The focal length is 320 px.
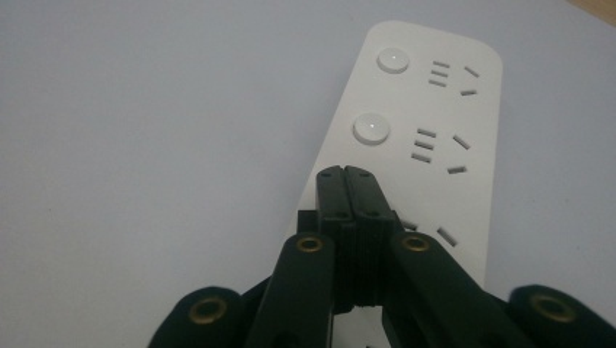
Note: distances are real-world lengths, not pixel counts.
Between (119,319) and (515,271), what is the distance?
0.539 feet

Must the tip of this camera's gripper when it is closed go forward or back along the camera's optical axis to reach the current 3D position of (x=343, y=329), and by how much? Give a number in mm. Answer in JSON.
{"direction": "back", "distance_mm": 35}

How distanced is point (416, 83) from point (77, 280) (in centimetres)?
16.8

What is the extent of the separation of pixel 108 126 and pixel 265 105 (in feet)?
0.274

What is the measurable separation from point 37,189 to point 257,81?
0.399 feet

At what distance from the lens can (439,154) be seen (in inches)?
4.92

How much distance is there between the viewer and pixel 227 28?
0.678ft

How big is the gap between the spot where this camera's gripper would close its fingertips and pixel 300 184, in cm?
4.3

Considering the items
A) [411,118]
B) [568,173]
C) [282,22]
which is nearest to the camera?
[411,118]

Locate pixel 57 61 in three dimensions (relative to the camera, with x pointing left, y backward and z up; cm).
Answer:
(15.0, -18.7, 6.7)

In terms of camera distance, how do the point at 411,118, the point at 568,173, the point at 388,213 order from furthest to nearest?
the point at 568,173 → the point at 411,118 → the point at 388,213

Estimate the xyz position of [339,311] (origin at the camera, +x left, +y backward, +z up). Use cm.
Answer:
(-0.8, -7.8, -3.4)

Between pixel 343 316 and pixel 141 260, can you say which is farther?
pixel 141 260

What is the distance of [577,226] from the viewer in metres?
0.146

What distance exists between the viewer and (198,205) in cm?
14.7

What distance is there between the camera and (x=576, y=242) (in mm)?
142

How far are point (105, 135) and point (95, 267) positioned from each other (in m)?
0.069

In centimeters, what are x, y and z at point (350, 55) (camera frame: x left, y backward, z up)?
(-2.7, -19.8, 7.4)

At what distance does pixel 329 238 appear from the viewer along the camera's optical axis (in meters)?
0.073

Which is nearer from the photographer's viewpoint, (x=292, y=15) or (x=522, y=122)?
(x=522, y=122)

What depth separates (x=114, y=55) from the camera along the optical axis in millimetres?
191

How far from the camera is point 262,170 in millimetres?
157

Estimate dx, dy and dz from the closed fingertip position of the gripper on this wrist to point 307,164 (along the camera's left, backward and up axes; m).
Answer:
(0.009, -0.046, 0.011)

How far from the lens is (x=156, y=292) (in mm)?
128

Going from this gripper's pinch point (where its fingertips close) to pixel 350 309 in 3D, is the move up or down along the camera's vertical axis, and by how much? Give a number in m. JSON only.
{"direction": "down", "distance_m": 0.027}

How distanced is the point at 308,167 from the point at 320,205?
0.078 meters

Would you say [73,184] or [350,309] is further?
[73,184]
